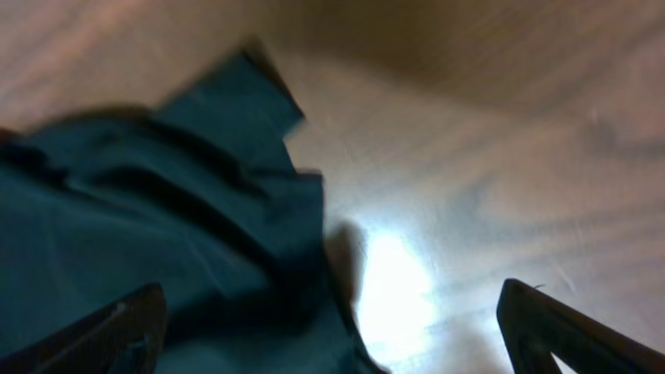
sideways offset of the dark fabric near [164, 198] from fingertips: 0.099 m to the left
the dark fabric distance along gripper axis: 0.107 m
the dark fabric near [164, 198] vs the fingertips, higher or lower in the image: higher
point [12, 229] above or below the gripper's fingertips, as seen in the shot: above
